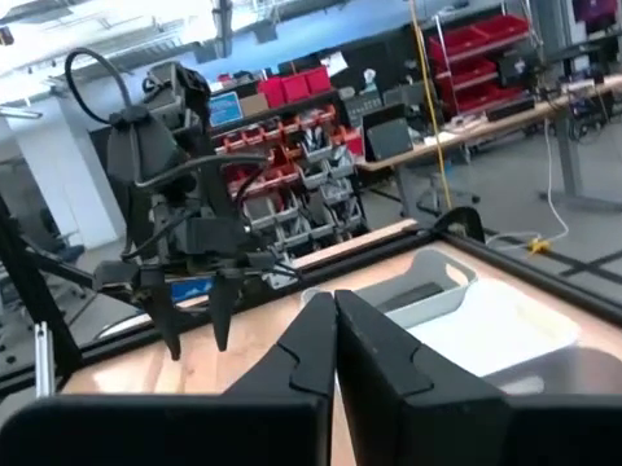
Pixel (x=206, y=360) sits 635 mm from the camera.
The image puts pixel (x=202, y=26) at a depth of 4465 mm.
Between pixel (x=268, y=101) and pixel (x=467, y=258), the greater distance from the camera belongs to pixel (x=268, y=101).
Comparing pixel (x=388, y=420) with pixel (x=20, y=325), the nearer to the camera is pixel (x=388, y=420).
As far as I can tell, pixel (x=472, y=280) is 481 mm from the camera.
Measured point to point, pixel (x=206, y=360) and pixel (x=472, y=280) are 402 mm apart.
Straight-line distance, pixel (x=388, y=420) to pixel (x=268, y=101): 2386 mm.
